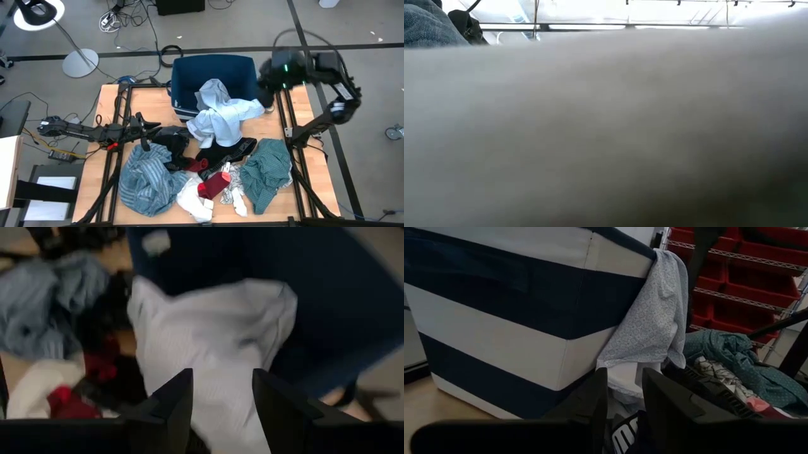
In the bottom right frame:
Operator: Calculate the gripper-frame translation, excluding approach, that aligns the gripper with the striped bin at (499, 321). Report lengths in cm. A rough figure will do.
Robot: 12 left, 1 up
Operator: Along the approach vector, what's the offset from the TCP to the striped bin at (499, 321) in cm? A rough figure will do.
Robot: 10
